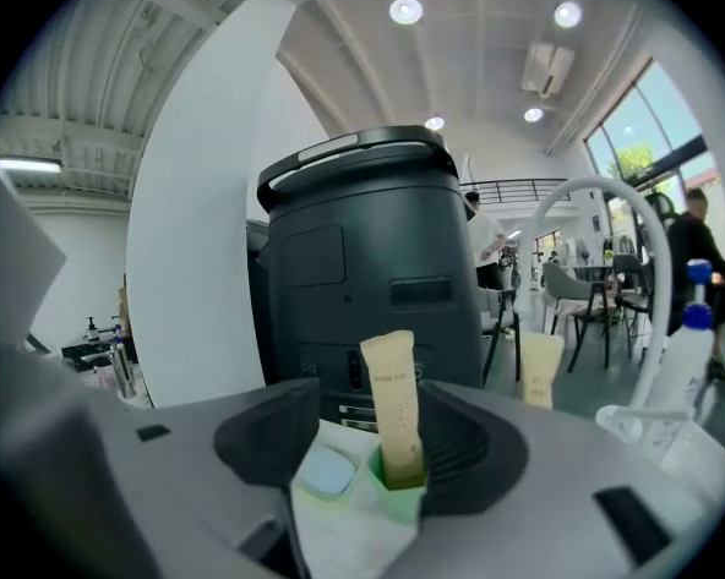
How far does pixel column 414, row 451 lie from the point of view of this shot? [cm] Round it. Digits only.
15
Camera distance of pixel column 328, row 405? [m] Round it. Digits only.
0.39
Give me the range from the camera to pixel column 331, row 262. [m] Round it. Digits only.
0.38
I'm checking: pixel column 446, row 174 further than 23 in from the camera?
No.
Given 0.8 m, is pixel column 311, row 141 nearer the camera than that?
No.
